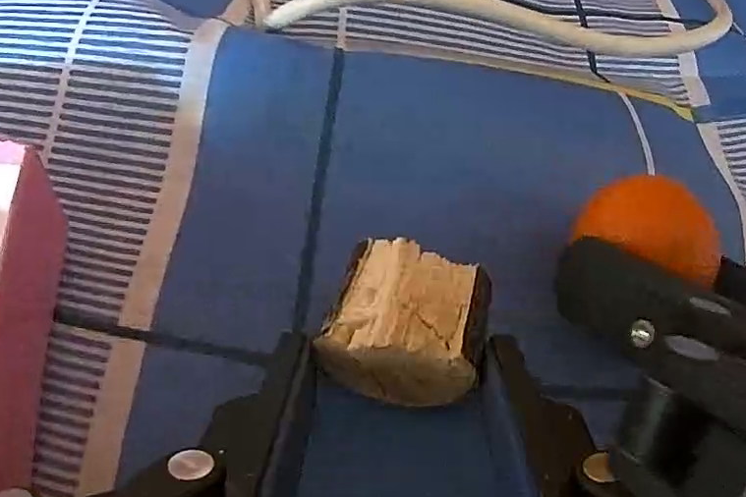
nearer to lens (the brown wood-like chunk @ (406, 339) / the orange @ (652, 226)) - The brown wood-like chunk
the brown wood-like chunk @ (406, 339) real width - 2.9 centimetres
